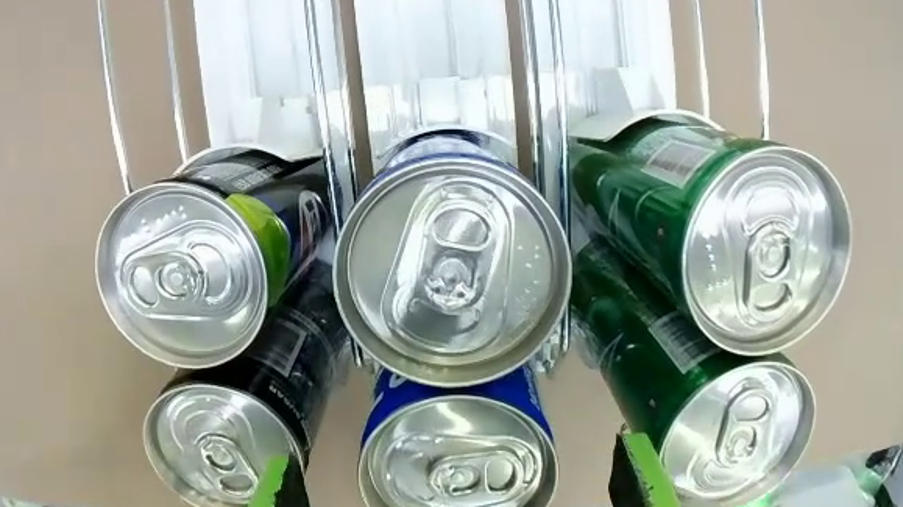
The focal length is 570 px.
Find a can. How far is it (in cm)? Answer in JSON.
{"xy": [456, 465], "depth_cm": 13.7}
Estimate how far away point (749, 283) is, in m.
0.12
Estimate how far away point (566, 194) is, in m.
0.24
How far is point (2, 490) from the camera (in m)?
0.34
